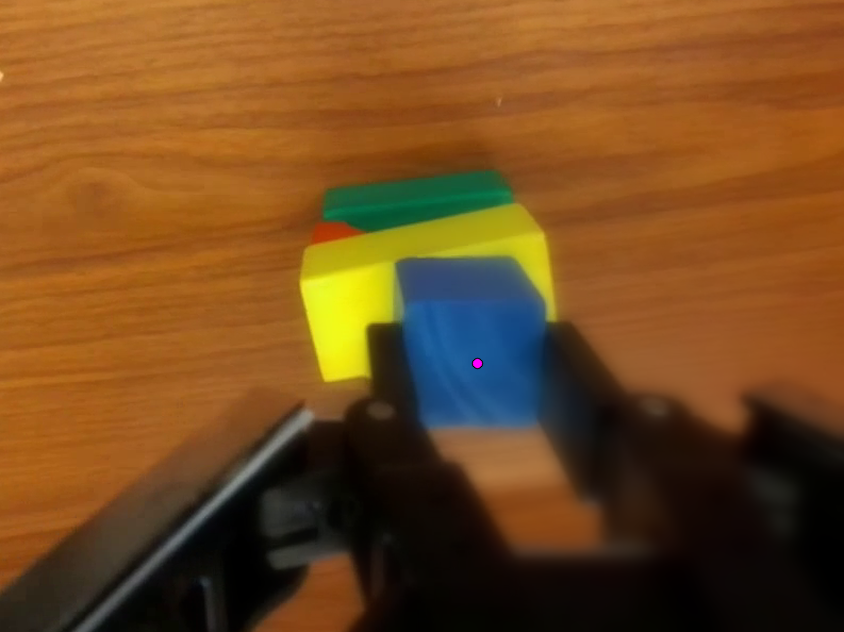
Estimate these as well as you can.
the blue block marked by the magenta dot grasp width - 2.8 cm
